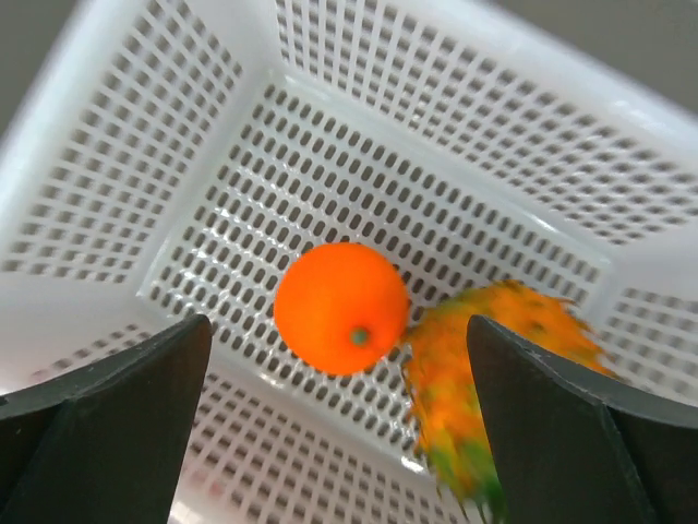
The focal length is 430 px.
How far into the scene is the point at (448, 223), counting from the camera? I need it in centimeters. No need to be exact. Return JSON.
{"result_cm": 28}
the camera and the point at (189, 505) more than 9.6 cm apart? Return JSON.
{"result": true}
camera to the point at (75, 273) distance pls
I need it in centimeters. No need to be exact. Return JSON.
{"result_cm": 24}
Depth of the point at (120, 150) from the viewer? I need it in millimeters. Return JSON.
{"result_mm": 226}
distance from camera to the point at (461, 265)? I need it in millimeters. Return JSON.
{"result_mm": 282}
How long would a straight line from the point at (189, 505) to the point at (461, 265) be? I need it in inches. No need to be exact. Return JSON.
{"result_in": 8}
